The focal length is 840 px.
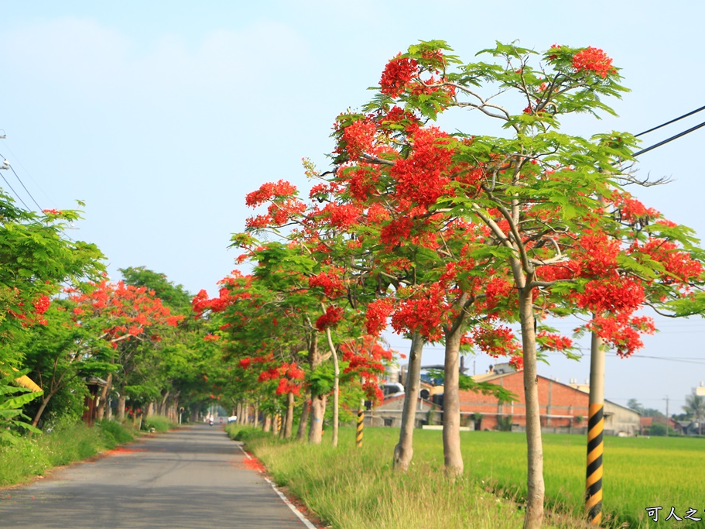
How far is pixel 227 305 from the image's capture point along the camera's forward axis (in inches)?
1217

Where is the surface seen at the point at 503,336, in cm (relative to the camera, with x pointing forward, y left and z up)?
(1499, -270, -129)

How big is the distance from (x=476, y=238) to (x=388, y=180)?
4129 millimetres

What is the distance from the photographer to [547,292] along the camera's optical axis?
13.7m

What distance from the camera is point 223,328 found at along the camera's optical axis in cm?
3159

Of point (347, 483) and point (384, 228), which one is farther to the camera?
point (347, 483)

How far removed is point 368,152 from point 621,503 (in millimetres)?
8612

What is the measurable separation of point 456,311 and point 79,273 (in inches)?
367

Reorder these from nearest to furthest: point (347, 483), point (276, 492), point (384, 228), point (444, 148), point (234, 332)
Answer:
point (444, 148), point (384, 228), point (347, 483), point (276, 492), point (234, 332)

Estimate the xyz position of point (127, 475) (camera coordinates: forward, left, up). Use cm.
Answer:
(2422, 651, -611)

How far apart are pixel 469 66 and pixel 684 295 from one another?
14.7ft

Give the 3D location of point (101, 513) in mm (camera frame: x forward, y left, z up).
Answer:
(14710, 4400, -4360)

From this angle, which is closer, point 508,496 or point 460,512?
point 460,512

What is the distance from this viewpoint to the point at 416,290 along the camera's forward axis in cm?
1375

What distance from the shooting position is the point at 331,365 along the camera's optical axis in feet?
104

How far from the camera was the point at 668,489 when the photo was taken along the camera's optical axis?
720 inches

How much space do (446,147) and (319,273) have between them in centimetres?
1117

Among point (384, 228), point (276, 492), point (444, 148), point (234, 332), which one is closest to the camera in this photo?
point (444, 148)

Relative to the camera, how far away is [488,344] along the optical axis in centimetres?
1530

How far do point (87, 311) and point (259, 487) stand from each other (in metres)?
19.6

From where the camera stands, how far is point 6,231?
16.5m

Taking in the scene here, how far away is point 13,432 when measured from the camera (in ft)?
76.9

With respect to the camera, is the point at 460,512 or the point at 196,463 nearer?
the point at 460,512
